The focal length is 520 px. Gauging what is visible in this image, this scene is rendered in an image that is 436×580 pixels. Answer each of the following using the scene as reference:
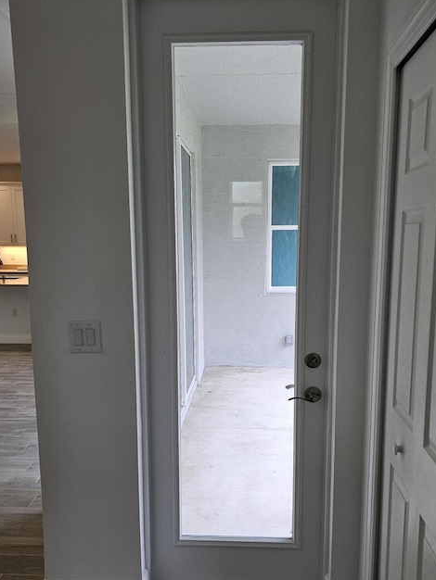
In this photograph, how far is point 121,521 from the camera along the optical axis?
2025 millimetres

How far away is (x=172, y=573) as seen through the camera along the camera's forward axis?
2.18m

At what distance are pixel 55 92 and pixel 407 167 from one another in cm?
122

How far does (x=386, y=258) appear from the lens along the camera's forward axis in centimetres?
168

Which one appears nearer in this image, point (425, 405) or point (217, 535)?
point (425, 405)

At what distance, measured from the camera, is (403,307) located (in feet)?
5.02

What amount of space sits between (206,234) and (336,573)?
1.56m

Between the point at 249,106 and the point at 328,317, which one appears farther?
the point at 249,106

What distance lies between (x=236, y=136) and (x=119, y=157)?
822mm

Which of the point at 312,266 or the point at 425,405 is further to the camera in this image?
the point at 312,266

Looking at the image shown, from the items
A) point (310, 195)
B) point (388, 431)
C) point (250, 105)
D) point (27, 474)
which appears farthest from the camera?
point (27, 474)

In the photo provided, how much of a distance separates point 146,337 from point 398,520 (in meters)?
1.11

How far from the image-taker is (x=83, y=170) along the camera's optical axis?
1902mm

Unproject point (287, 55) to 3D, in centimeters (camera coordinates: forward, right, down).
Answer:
(206, 26, -90)

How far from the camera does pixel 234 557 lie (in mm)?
2141

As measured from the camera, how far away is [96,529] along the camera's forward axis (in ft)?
6.69

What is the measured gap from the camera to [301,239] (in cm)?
200

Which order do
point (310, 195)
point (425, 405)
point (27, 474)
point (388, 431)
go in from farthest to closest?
point (27, 474), point (310, 195), point (388, 431), point (425, 405)

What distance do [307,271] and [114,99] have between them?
0.93 meters

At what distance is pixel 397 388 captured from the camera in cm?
158

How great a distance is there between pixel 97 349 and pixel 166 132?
856 mm

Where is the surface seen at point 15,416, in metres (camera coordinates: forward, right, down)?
(4.46, -1.75, 1.10)

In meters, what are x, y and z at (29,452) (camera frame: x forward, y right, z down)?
(3.68, -1.35, 1.17)
